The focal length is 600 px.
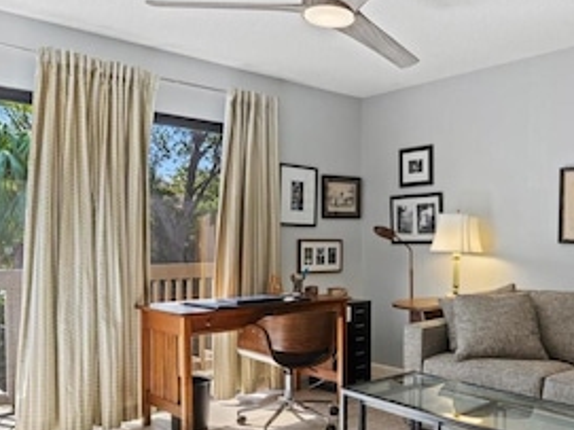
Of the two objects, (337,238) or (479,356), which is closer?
(479,356)

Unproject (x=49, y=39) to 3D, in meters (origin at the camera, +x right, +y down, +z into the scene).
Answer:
(-1.35, -1.03, 3.93)

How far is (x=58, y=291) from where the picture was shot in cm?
380

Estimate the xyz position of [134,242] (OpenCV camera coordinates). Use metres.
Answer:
(-0.94, 0.19, 4.10)

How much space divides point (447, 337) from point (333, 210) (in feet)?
6.14

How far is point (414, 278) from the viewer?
16.0 ft

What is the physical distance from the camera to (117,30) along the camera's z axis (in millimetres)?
4012

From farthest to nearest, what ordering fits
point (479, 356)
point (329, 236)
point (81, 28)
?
point (329, 236), point (81, 28), point (479, 356)

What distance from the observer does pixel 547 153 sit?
13.0 feet

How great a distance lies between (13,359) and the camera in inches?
176

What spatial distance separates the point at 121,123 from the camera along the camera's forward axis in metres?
4.08

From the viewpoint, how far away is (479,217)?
4.39 meters

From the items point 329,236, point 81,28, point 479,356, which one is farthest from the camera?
point 329,236

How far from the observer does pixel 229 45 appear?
418 centimetres

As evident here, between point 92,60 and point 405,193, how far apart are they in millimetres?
2507

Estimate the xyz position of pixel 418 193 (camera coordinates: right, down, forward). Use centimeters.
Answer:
(111, -17, 488)

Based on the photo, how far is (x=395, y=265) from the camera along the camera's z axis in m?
5.08

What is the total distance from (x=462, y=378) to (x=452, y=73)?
2.45 m

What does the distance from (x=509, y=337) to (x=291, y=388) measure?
1.47m

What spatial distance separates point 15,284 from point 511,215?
11.5 ft

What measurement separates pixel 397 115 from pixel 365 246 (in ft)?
3.90

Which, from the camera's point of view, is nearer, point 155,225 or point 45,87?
point 45,87

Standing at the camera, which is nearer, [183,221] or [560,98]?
[560,98]
